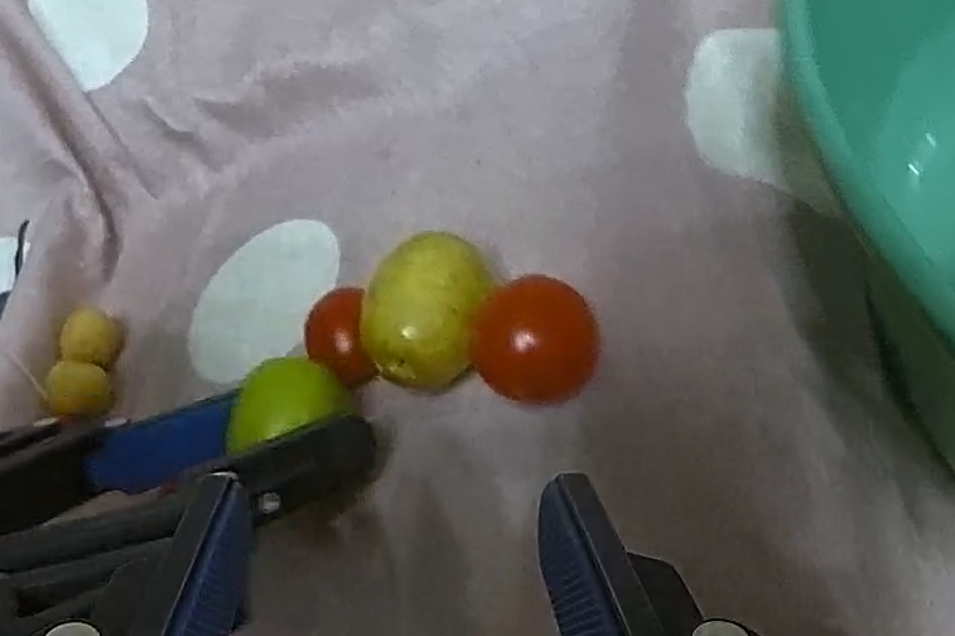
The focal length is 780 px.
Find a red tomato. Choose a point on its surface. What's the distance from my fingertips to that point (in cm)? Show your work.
Where the fingertips would meet: at (403, 506), depth: about 12.9 cm
Red tomato: at (536, 341), depth: about 17.9 cm
Forward = object depth - fingertip depth = 17.9 - 12.9 = 5.0 cm
Right of the fingertips: about 3.1 cm
Down from the fingertips: about -2.5 cm
Straight-line distance = sqrt(forward^2 + right^2 + down^2) = sqrt(5.0^2 + 3.1^2 + (-2.5)^2) = 6.4 cm
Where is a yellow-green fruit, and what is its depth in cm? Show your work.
Location: (432, 284)
Edge pixels: (401, 384), (445, 234)
Span in pixels = sqrt((445 - 401)^2 + (384 - 234)^2) = 156 px
Physical span: about 4.1 cm
Depth = focal length * physical span / span in pixels = 780 * 4.1 / 156 = 20.5 cm
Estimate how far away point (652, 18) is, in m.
0.220
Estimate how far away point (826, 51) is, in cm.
12.3
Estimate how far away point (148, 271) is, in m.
0.334
